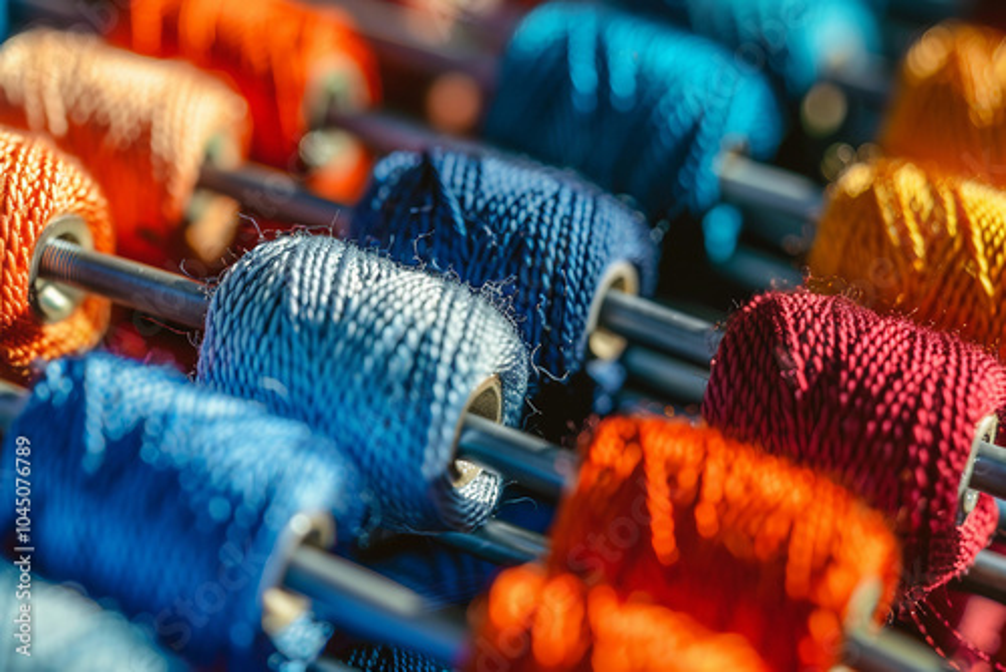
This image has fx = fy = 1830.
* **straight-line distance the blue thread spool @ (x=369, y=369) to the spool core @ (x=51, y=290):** 7.3 centimeters
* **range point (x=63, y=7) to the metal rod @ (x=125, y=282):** 12.8 centimeters
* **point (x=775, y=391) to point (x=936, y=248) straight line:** 4.4 centimeters
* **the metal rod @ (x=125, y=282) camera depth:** 31.4 centimeters
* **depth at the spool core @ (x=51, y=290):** 32.6 centimeters
